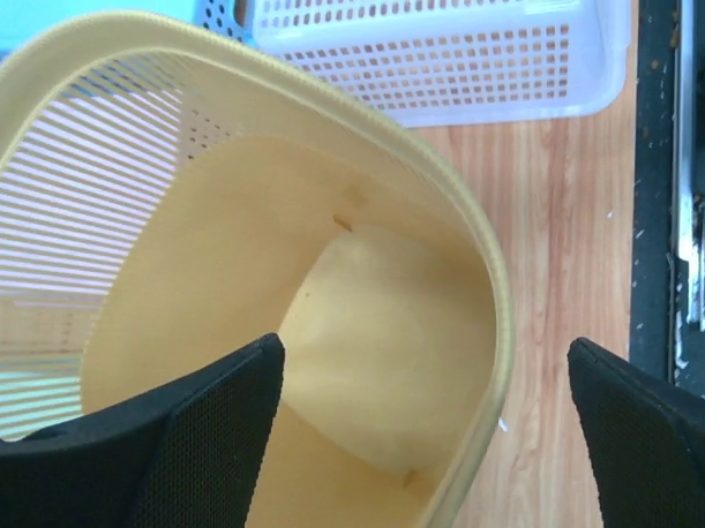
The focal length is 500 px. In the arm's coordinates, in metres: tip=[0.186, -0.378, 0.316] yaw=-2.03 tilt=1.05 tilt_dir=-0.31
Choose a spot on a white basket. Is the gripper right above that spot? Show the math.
White basket: pixel (452, 62)
Where the gripper would land: (515, 358)
Gap right in the image ≈ -0.041 m
Gap up in the image ≈ 0.241 m
Image right, in the arm's axes = (cos(yaw), sin(yaw)) = (cos(-2.03), sin(-2.03)) = (-0.443, -0.896)
Image up, in the arm's axes = (-sin(yaw), cos(yaw)) = (0.896, -0.443)
Move = gap right × image right + gap up × image up = -0.041 × (-0.443, -0.896) + 0.241 × (0.896, -0.443) = (0.234, -0.070) m
New position = tip + move = (0.186, -0.378) + (0.234, -0.070) = (0.420, -0.448) m
Distance to move = √(0.234² + (-0.070)²) = 0.244 m
Lined up (within 0.02 m)? 0.244 ≥ 0.02, so no
